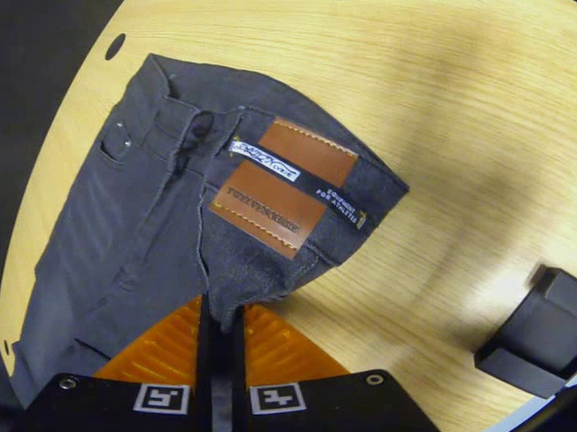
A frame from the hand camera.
Question: So how far is the spot at 65,125 from the spot at 117,342? Report lengths in cm. Reply in plain English.
Answer: It's about 39.2 cm.

Question: Give the pixel coordinates of the waist. Answer "n/a" if you can't see it.
Answer: 173,104

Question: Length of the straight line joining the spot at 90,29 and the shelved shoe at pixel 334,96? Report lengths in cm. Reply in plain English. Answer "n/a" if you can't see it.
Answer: n/a

